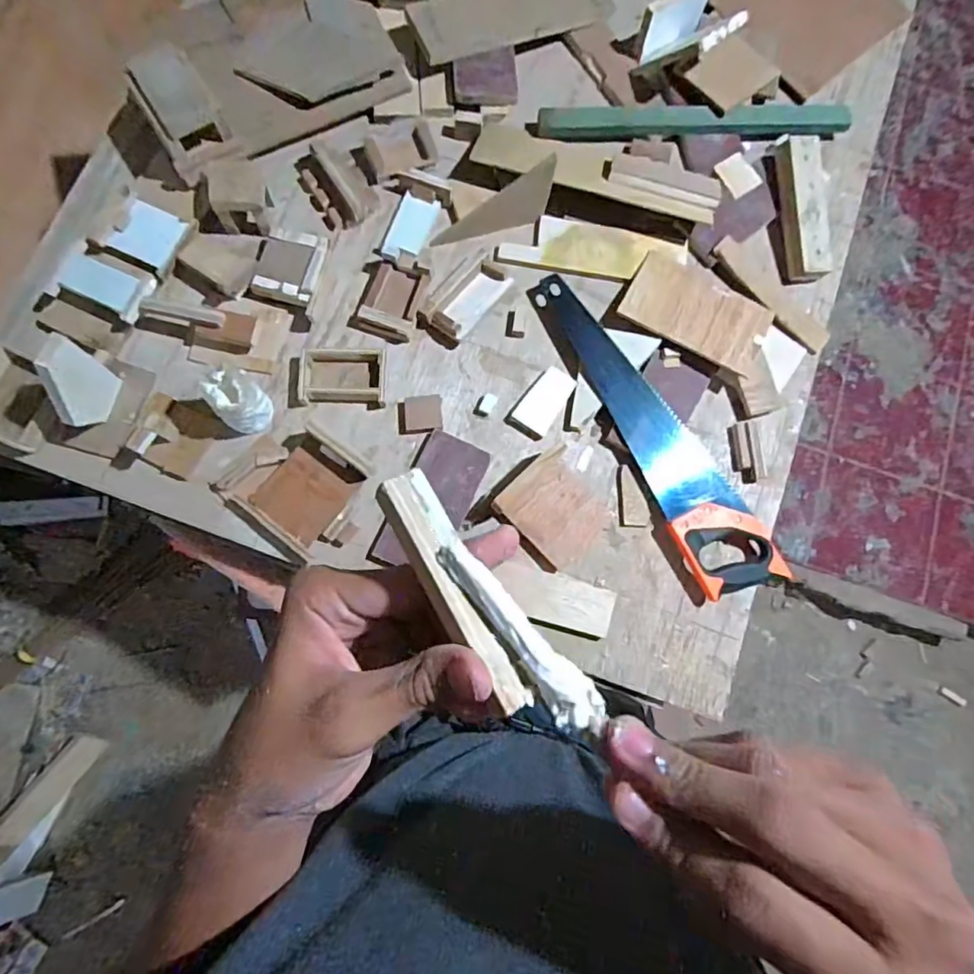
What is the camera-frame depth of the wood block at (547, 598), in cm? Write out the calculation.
Opposite edges: (493, 572), (612, 615)
Physical span across the view ≈ 17.1 cm
Span in the image = √((612 - 493)² + (615 - 572)²) = 127 px
Focal length ≈ 570 px
Depth = focal length · physical span / span in the image = 570 · 17.1 / 127 = 76.7 cm
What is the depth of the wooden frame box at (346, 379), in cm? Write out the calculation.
Opposite edges: (297, 379), (384, 379)
Physical span across the view ≈ 11.9 cm
Span in the image = 384 - 297 = 87 px
Depth = focal length · physical span / span in the image = 570 · 11.9 / 87 = 78.0 cm
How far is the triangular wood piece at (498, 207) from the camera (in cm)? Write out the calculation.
Opposite edges: (429, 246), (556, 156)
Physical span across the view ≈ 22.5 cm
Span in the image = √((556 - 429)² + (246 - 156)²) = 156 px
Depth = focal length · physical span / span in the image = 570 · 22.5 / 156 = 82.2 cm
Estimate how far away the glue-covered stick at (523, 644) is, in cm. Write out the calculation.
Opposite edges: (456, 539), (600, 738)
Physical span across the view ≈ 8.8 cm
Span in the image = √((600 - 456)² + (738 - 539)²) = 246 px
Depth = focal length · physical span / span in the image = 570 · 8.8 / 246 = 20.4 cm
